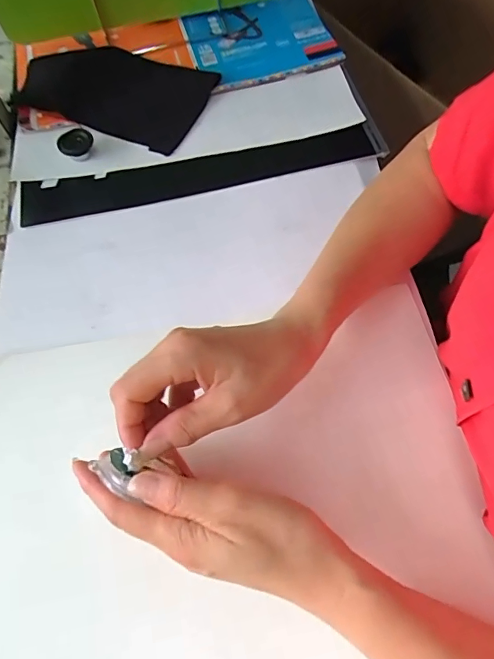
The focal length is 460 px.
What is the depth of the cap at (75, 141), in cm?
48.6
